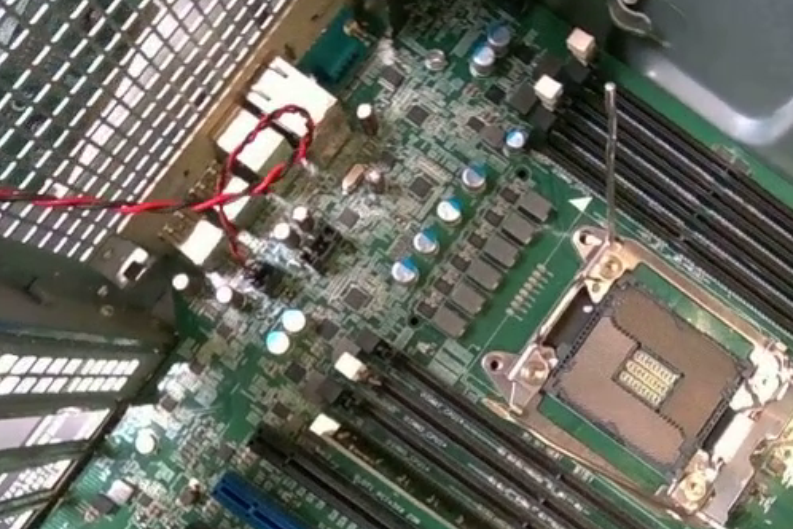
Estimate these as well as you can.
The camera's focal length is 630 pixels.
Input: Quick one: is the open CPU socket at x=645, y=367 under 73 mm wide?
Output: Yes.
